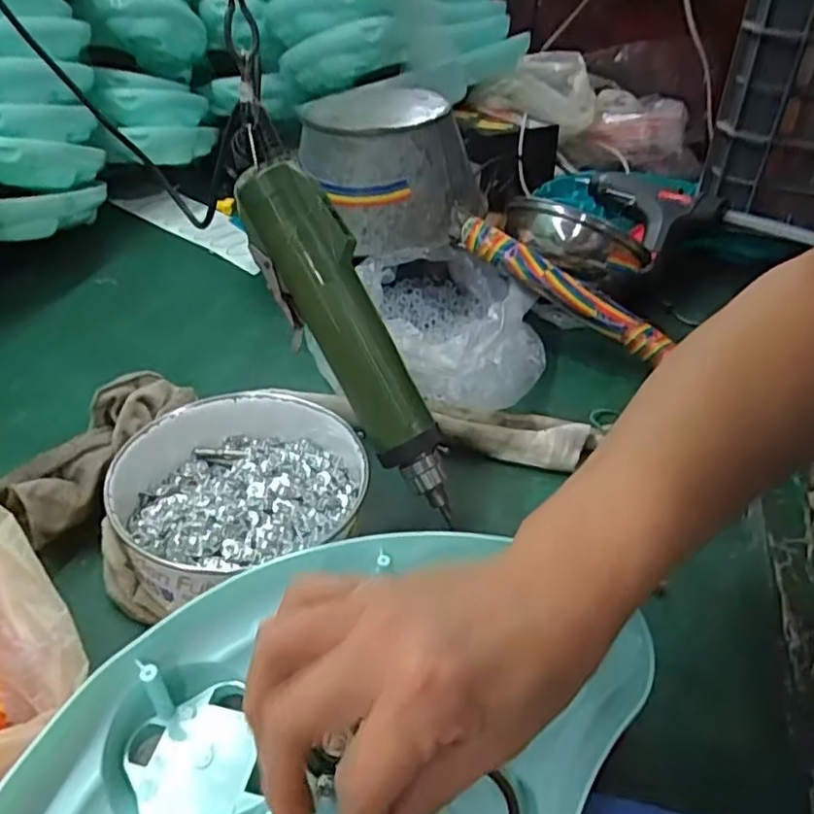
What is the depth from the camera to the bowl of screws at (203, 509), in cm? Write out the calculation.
Opposite edges: (112, 536), (355, 432)
Real size across the view ≈ 15.9 cm
Apparent size = √((355 - 112)² + (536 - 432)²) = 264 px
Focal length ≈ 670 px
Depth = focal length · real size / apparent size = 670 · 15.9 / 264 = 40.4 cm
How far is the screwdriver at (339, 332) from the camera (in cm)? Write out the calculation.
Opposite edges: (242, 172), (450, 525)
Real size across the view ≈ 23.8 cm
Apparent size = √((450 - 242)² + (525 - 172)²) = 410 px
Depth = focal length · real size / apparent size = 670 · 23.8 / 410 = 38.9 cm
